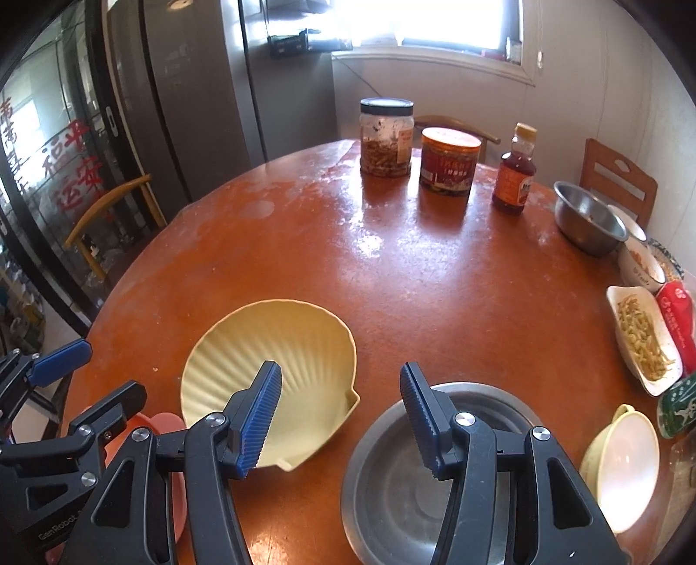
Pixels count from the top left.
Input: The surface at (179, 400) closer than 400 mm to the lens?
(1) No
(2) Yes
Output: 2
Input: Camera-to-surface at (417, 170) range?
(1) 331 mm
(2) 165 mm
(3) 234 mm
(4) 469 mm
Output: 4
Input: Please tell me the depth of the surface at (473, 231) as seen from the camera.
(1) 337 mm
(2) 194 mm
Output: 1
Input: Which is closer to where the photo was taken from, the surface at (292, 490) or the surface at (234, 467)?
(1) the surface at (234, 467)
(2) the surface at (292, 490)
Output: 1
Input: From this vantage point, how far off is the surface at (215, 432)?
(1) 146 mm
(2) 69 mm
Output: 2
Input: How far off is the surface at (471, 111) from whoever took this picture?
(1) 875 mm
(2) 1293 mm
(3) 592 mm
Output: 1
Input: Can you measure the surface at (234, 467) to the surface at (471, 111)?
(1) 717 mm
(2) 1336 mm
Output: 2
